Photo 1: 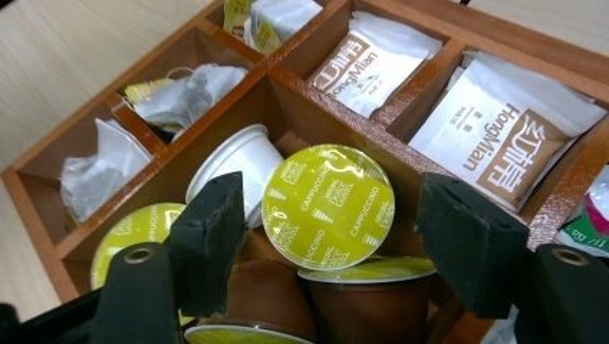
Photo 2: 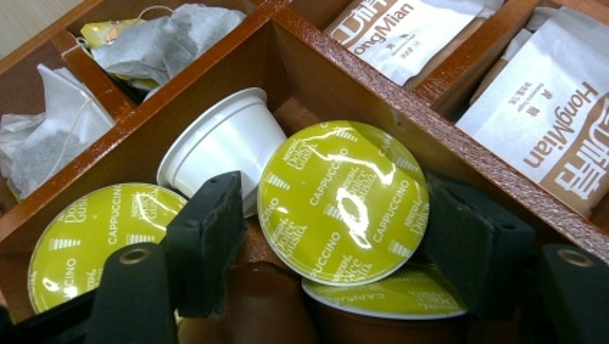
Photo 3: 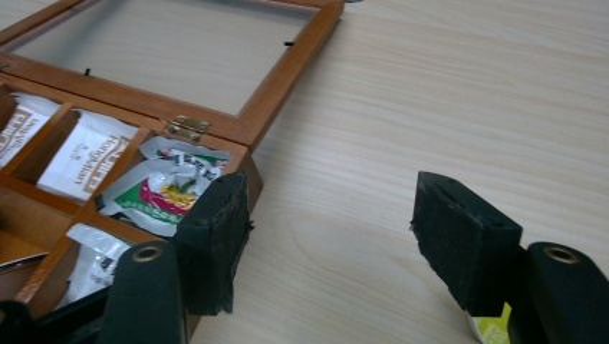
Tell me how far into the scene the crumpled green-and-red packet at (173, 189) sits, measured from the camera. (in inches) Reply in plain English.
The crumpled green-and-red packet at (173, 189) has a depth from the camera of 6.8 in.
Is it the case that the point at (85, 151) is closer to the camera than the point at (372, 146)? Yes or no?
Yes.
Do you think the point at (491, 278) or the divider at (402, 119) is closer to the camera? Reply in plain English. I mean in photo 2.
Looking at the point at (491, 278) and the divider at (402, 119), what sits nearer the lens is the point at (491, 278).
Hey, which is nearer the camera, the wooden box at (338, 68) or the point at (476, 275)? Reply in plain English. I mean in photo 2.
Of the point at (476, 275) and the wooden box at (338, 68), the one nearer the lens is the point at (476, 275).
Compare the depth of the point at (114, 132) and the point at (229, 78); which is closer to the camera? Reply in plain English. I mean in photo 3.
Comparing the point at (114, 132) and the point at (229, 78), the smaller distance from the camera belongs to the point at (114, 132).
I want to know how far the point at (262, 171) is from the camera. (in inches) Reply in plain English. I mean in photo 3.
The point at (262, 171) is at a depth of 9.1 in.
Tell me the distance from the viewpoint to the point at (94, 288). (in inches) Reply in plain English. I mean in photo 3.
Relative to the camera, the point at (94, 288) sits at a depth of 6.2 in.
